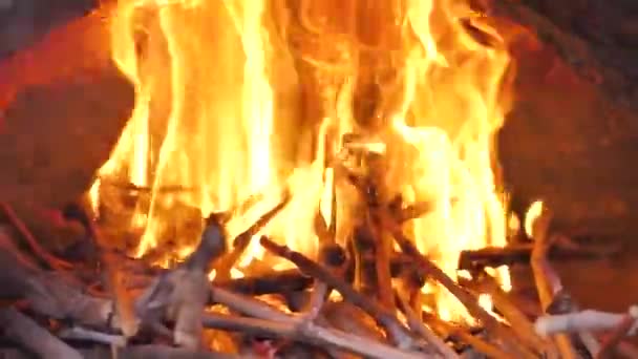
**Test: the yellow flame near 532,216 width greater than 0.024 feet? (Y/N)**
Y

